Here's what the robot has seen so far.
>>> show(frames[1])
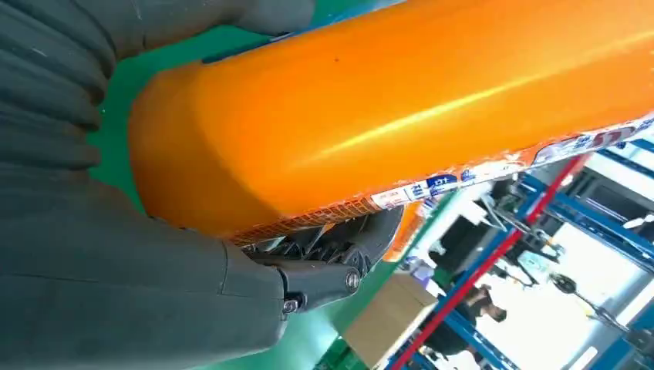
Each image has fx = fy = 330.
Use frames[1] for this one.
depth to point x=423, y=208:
46.0 centimeters
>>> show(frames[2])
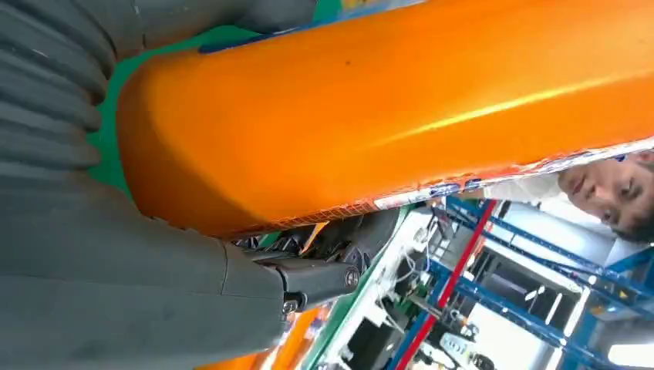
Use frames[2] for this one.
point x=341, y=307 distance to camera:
76.9 centimeters
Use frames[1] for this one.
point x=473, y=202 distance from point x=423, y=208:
51.5 centimeters
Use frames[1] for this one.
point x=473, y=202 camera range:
90.2 centimeters
